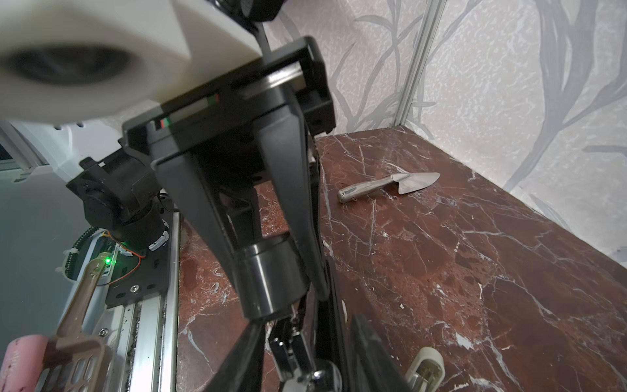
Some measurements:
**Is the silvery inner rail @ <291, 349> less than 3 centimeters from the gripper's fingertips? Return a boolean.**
true

